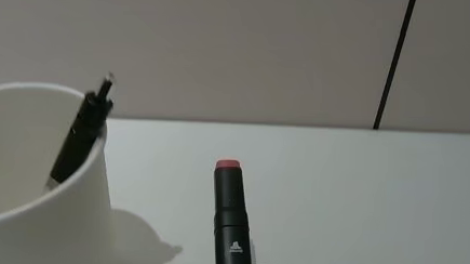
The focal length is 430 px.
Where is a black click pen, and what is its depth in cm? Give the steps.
Pixel: (95, 106)
Edges: (70, 127), (95, 139)
Apparent size = sqrt((95 - 70)^2 + (139 - 127)^2) = 28 px
Actual size ≈ 1.1 cm
Depth = focal length * actual size / apparent size = 430 * 1.1 / 28 = 16.9 cm
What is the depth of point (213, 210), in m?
0.29
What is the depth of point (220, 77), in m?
0.33
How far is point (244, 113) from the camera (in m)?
0.35
